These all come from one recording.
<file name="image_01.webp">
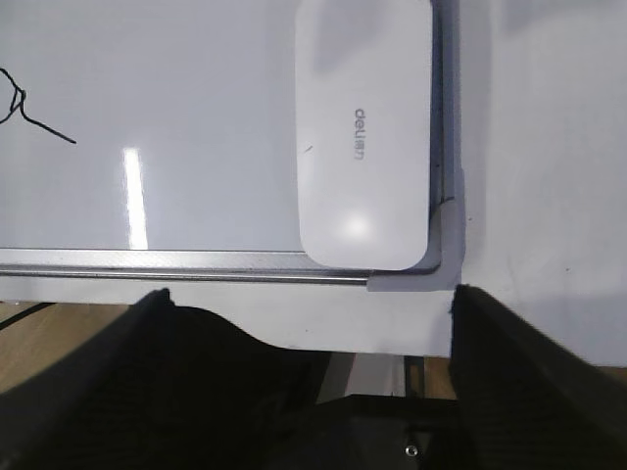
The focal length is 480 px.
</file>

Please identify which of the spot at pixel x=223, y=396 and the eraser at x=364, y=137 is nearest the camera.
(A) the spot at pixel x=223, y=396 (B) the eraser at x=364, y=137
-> B
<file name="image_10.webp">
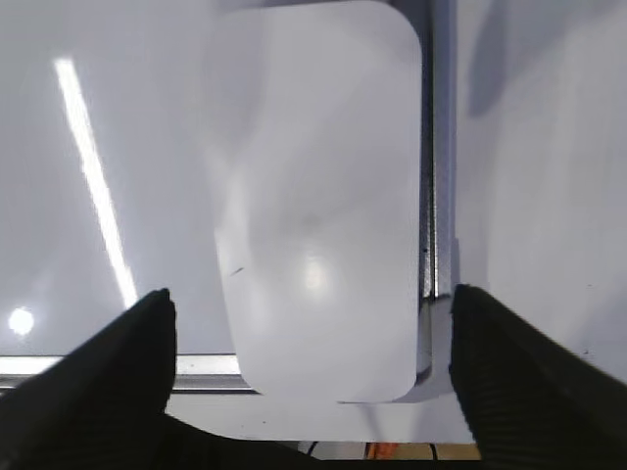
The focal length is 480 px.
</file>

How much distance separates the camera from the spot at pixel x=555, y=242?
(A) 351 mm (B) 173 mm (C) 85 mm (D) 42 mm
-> B
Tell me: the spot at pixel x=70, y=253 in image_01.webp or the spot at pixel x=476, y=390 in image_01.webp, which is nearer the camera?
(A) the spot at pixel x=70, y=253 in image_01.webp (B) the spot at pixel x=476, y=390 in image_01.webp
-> B
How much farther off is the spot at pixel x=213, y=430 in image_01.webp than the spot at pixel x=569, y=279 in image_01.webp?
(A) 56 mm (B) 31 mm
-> A
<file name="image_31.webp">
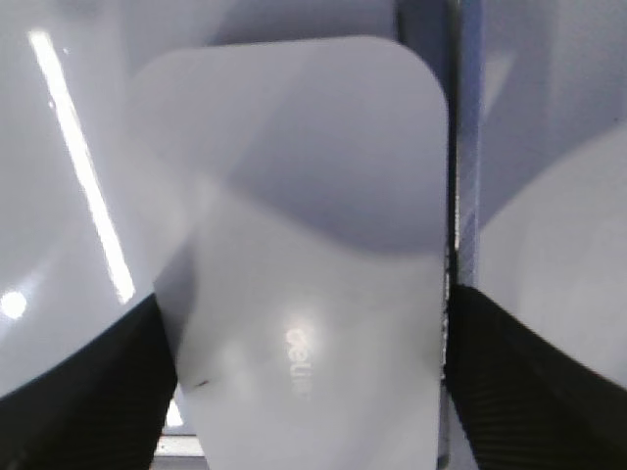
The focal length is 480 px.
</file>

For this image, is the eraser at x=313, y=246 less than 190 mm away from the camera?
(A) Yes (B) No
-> A
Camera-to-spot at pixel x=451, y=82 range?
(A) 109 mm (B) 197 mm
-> A
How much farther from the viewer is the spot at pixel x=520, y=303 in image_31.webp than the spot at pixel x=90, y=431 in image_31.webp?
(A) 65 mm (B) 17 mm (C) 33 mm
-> A
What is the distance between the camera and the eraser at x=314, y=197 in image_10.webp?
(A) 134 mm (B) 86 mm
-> A
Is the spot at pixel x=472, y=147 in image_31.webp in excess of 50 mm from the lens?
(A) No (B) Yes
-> B
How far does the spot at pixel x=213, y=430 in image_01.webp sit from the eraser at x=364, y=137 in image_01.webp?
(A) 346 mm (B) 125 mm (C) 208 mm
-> C
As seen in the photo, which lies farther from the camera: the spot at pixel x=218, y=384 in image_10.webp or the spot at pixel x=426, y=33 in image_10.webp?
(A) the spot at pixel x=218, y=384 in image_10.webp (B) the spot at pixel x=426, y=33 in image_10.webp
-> A
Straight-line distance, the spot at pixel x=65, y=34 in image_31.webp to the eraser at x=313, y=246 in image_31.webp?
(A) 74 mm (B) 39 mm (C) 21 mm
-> A
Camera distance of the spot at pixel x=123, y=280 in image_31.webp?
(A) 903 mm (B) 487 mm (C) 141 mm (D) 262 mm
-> C
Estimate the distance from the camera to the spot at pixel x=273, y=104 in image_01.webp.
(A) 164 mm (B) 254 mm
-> B
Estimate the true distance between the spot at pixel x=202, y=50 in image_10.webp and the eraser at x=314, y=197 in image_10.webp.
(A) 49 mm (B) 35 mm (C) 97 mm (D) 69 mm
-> A
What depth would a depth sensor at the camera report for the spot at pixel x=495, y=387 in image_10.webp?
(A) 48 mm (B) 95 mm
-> B
